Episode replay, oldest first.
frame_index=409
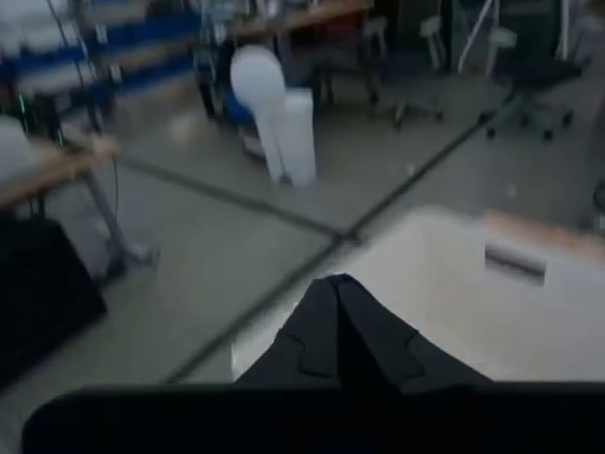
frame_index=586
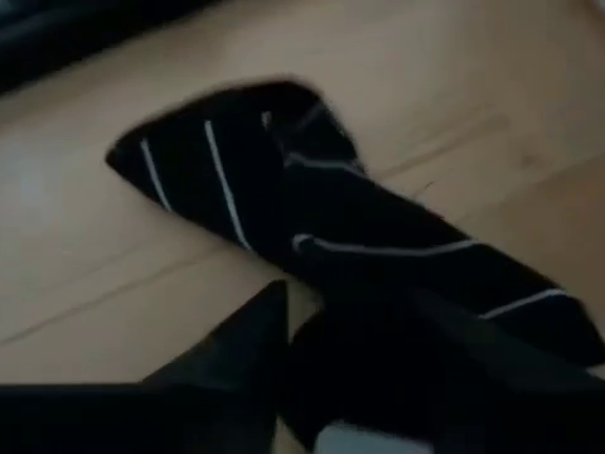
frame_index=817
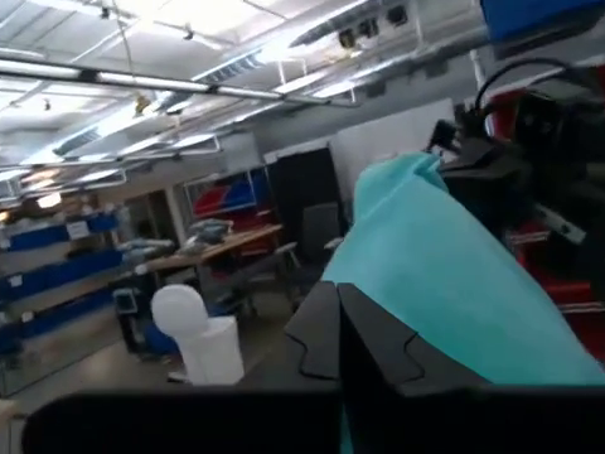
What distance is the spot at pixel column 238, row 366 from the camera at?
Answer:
The depth is 9.6 feet.
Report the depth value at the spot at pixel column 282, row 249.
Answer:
14.8 feet or so.
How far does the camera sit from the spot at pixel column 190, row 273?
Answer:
Estimated at 13.0 feet.
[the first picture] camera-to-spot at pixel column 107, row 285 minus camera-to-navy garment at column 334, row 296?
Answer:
By about 7.7 feet.
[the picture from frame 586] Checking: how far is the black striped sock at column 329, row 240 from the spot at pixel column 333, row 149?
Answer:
0.1 feet
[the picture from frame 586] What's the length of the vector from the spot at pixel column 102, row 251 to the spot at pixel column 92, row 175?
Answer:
Estimated: 0.1 feet.
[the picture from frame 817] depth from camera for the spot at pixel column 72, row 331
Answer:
It's roughly 16.1 feet from the lens.
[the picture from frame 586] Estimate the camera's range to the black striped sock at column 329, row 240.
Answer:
That's 0.4 feet.
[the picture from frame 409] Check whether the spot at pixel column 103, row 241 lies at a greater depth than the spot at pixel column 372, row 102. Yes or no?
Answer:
no
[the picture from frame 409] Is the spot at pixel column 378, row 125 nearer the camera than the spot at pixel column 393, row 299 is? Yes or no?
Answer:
no
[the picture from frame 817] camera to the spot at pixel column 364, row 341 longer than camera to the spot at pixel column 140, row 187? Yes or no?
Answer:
no
